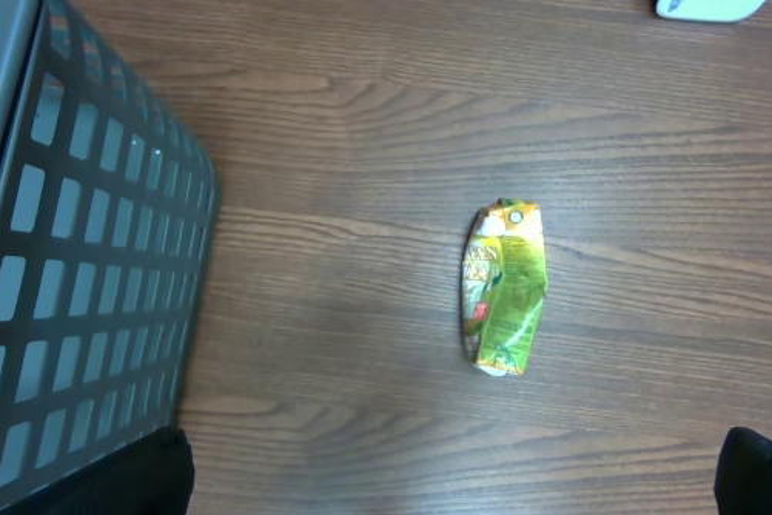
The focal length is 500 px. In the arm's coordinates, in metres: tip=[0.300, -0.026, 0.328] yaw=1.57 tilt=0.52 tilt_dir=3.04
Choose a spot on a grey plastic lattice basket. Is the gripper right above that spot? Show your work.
Grey plastic lattice basket: at (85, 190)
Where the gripper would land: (422, 342)
Error right in the picture: about -0.159 m
Error up in the picture: about 0.082 m
Picture right, in the arm's axes = (cos(yaw), sin(yaw)) = (cos(1.57), sin(1.57)) = (0.001, 1.000)
Picture up, in the arm's axes = (-sin(yaw), cos(yaw)) = (-1.000, 0.001)
Move = error right * picture right + error up * picture up = -0.159 * (0.001, 1.000) + 0.082 * (-1.000, 0.001) = (-0.082, -0.159) m
Goal = tip + move = (0.300, -0.026) + (-0.082, -0.159) = (0.218, -0.185) m
Distance to move = sqrt((-0.082)^2 + (-0.159)^2) = 0.179 m
Lined up (within 0.02 m)? 0.179 >= 0.02, so no
